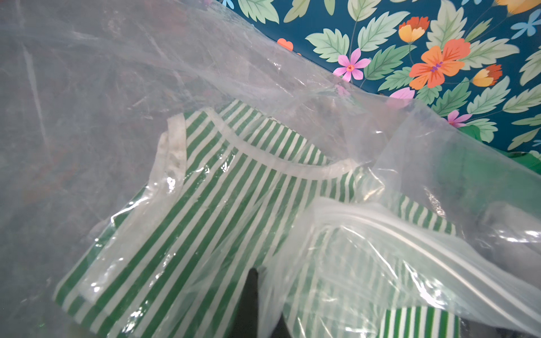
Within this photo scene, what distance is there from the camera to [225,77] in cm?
25.7

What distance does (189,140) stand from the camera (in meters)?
0.181

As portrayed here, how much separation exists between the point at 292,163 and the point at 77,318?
19.6 cm

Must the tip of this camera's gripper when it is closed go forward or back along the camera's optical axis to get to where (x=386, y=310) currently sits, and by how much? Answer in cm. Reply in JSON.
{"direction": "forward", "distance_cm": 4.7}

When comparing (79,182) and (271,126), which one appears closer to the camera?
(79,182)

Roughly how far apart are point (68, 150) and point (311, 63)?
14.19 inches

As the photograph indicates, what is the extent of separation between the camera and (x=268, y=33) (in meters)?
0.351

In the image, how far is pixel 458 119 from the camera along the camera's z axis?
374mm

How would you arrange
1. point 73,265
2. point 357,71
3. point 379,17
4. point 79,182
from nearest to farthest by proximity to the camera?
point 73,265 < point 79,182 < point 379,17 < point 357,71

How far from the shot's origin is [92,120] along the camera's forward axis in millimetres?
181

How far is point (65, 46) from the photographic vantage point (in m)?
0.204

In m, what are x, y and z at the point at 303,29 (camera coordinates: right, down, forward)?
(0.067, -0.228, 0.333)

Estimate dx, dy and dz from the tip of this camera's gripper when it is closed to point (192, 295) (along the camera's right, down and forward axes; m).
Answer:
(-0.053, 0.036, 0.041)

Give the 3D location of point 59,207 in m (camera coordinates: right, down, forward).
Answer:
(-0.161, 0.029, 0.146)

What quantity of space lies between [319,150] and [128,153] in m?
0.205

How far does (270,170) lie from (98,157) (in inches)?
6.17

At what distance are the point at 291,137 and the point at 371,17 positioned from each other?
24.2cm

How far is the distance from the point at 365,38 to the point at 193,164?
34.1 cm

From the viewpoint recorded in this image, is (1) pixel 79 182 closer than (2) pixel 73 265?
No

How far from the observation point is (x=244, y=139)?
202 mm

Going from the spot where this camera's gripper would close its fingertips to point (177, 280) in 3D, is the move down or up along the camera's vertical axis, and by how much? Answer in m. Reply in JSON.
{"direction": "down", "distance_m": 0.027}

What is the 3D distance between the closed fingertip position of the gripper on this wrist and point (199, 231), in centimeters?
8.0

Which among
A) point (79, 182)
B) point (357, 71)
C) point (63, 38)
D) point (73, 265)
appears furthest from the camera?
point (357, 71)

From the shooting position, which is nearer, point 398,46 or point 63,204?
point 63,204

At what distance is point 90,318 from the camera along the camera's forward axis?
12.2cm

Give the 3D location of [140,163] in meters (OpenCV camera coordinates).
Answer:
(-0.117, -0.004, 0.177)

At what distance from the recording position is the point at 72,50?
205 mm
